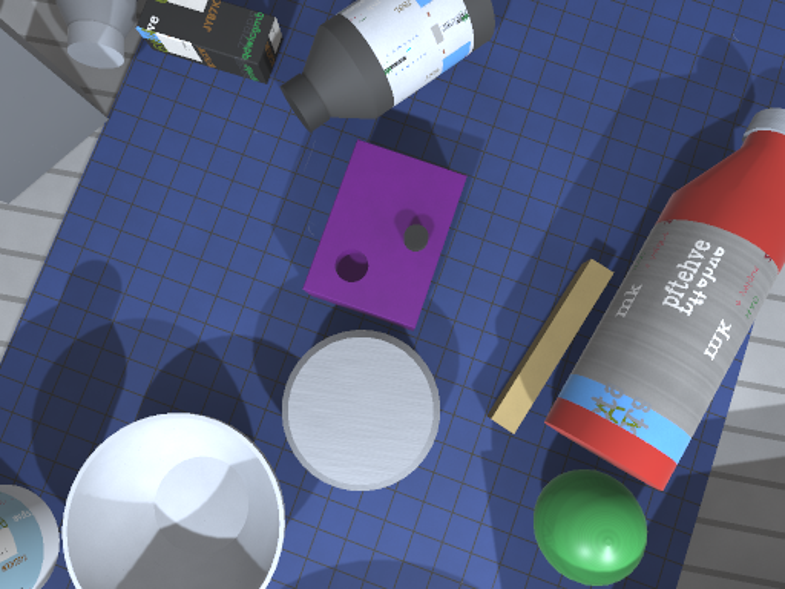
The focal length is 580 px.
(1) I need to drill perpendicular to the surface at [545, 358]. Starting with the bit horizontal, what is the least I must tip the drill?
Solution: ~90 deg.
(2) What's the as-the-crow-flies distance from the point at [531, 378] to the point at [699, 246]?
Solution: ~11 centimeters.
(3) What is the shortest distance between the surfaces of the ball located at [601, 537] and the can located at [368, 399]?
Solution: ~6 centimeters.
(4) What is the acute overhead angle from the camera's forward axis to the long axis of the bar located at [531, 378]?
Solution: ~35 deg.
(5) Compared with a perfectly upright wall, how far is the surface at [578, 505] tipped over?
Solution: ~47 deg.
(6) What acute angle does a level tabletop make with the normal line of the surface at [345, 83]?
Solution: ~43 deg.
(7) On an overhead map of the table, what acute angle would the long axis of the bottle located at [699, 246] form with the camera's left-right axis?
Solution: ~59 deg.
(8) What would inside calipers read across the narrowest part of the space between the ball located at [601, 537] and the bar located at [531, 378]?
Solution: ~3 centimeters.
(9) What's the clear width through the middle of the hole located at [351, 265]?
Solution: ~2 centimeters.
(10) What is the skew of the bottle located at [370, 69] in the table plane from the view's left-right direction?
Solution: ~36 deg.
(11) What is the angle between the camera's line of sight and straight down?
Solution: ~7 deg.
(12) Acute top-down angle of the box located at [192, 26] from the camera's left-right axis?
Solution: ~18 deg.
